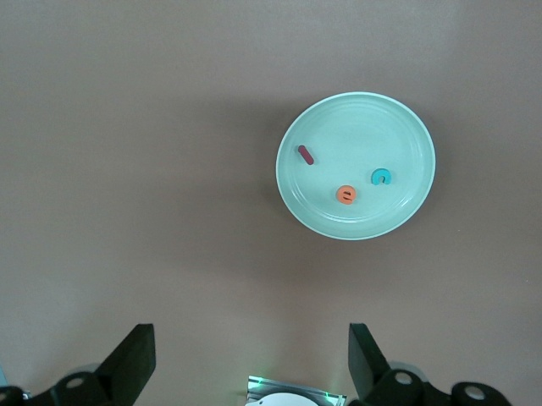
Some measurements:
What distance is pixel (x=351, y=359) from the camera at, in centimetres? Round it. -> Approximately 15cm
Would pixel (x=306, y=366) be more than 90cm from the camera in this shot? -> No
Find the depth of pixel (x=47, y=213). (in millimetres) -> Approximately 543mm
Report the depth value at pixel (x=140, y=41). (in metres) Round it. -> Approximately 0.41m
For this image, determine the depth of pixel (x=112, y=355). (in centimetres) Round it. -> Approximately 12cm
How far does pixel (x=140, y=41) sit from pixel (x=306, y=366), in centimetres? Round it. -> Approximately 60cm
